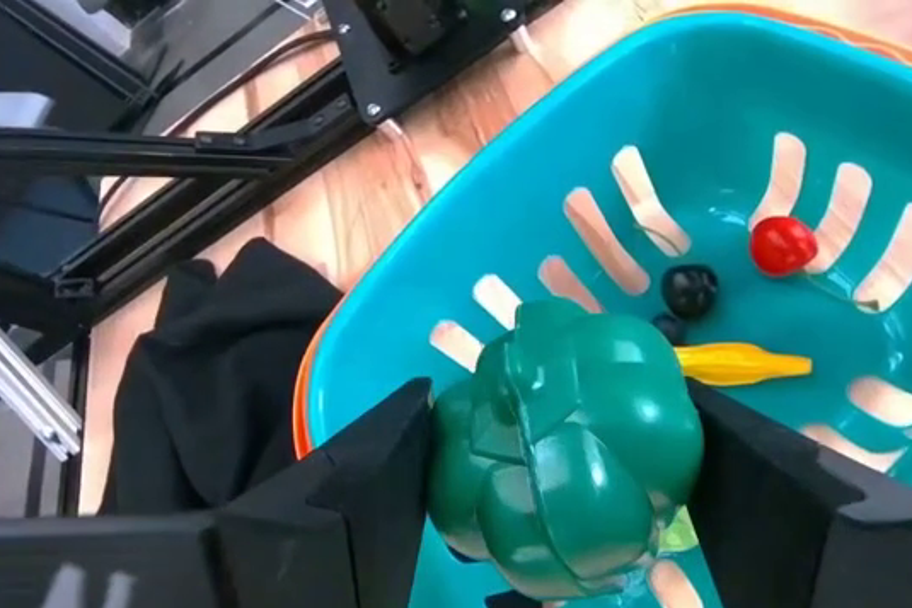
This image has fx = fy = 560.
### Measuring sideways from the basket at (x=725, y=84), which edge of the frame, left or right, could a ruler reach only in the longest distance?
left

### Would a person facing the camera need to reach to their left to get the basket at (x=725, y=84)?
yes

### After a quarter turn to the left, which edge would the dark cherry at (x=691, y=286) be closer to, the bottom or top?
top

